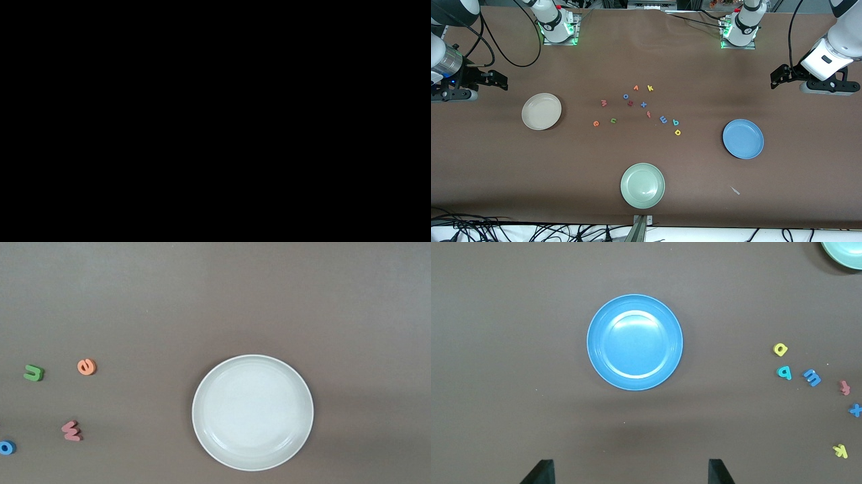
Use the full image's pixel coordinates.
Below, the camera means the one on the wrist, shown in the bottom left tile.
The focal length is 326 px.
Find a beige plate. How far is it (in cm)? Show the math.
Location: (253, 412)
Endpoints: (192, 412), (313, 412)
Apparent size = 313 - 192 = 121 px
Physical size ~ 19.9 cm
Distance from the camera = focal length * physical size / apparent size = 326 * 19.9 / 121 = 53.6 cm
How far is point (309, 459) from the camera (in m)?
0.577
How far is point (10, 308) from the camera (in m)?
0.503
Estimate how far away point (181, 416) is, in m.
0.553
